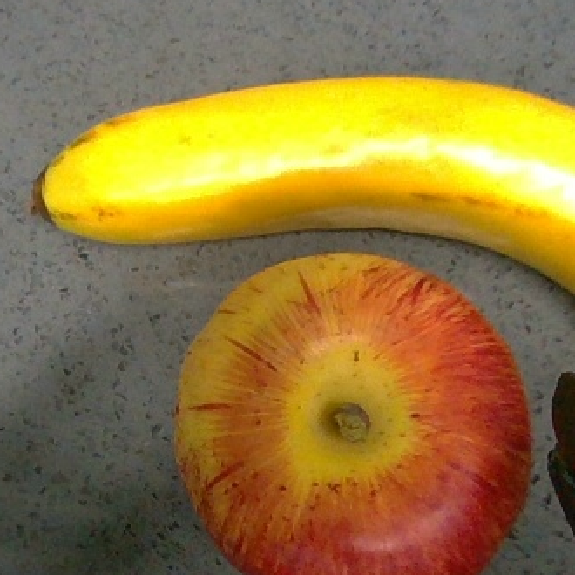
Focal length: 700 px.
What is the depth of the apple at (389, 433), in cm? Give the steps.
Real span: about 6.1 cm
Endpoints: (176, 433), (530, 433)
Apparent span = 530 - 176 = 354 px
Depth = focal length * real span / apparent span = 700 * 6.1 / 354 = 12.1 cm
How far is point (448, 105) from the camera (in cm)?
17.3
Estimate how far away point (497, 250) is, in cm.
18.3
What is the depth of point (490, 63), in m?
0.224
